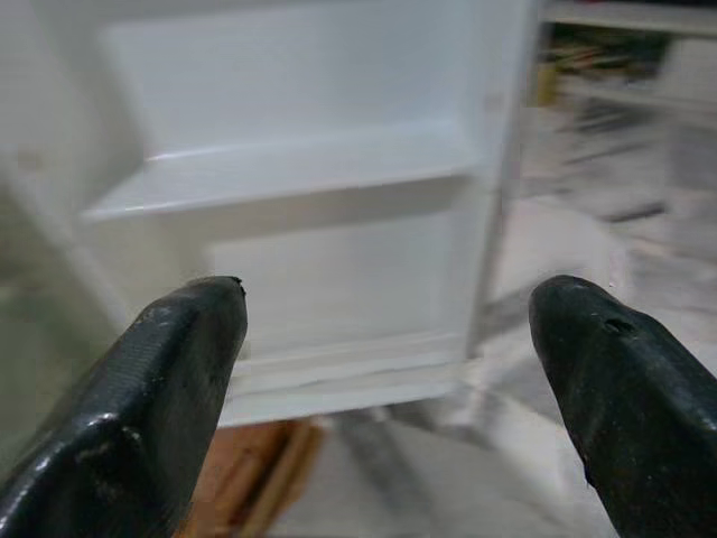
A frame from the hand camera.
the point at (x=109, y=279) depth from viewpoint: 16.2 inches.
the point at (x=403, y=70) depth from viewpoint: 14.6 inches.
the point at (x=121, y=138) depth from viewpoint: 14.8 inches.
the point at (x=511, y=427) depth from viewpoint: 34.4 inches.
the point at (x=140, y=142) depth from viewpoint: 15.2 inches.
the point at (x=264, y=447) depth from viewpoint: 31.0 inches.
